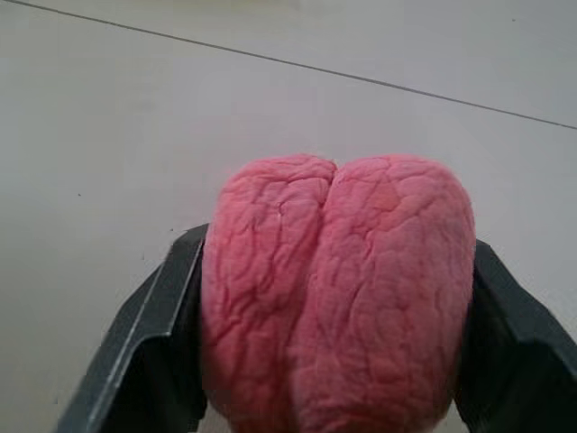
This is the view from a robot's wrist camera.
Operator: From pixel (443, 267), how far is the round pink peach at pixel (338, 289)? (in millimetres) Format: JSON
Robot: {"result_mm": 19}
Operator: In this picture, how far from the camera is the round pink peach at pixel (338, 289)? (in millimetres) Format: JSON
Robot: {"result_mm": 58}
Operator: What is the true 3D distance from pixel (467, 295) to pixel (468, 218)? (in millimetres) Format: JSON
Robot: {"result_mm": 15}
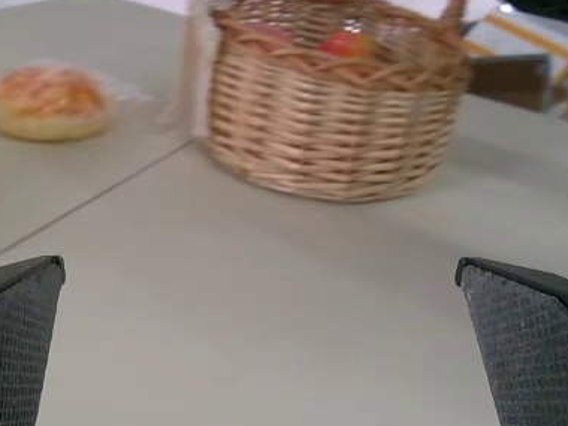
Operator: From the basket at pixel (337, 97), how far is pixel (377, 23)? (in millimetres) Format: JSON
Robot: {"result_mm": 191}
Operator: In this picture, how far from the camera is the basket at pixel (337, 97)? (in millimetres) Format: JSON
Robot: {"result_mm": 379}
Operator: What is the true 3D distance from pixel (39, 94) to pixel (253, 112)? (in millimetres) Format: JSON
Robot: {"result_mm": 161}
